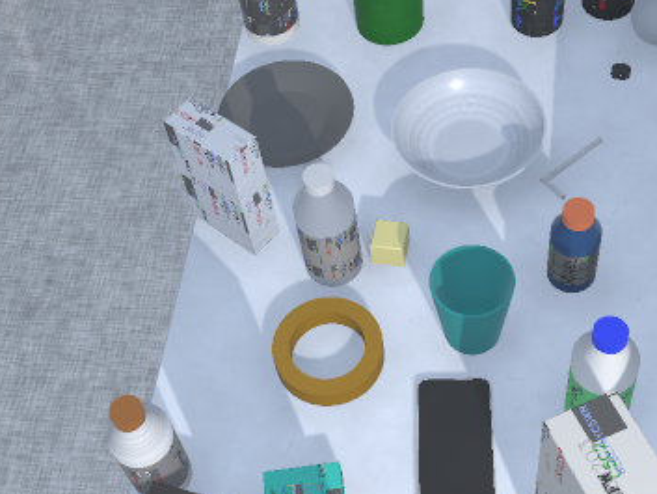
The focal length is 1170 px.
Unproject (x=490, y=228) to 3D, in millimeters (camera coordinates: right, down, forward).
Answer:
(171, -20, 1243)

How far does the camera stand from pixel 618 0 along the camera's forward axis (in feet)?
4.466

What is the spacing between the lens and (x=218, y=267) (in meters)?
1.252

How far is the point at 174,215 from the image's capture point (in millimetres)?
2216

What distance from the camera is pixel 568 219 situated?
1107 millimetres

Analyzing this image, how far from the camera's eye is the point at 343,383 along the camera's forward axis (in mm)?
1133

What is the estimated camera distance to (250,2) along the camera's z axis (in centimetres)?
137.0

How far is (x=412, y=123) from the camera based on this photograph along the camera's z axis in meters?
1.309

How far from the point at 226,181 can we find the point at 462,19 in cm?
41.9

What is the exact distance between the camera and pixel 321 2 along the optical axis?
1.454 m

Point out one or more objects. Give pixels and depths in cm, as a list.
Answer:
- cube (389,243): 120.5 cm
- bottle (146,446): 102.3 cm

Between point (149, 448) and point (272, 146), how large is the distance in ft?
1.419

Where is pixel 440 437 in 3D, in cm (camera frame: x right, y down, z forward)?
(10.6, 18.0, 110.8)
